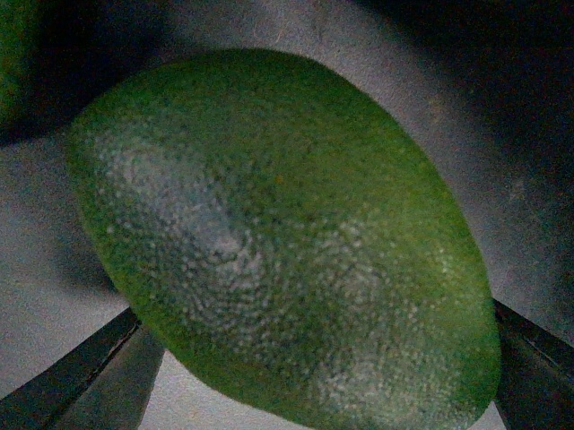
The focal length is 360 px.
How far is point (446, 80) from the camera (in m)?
0.091
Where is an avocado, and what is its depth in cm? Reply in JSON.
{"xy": [287, 243], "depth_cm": 5.4}
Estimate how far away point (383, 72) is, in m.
0.088
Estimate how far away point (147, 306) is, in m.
0.061
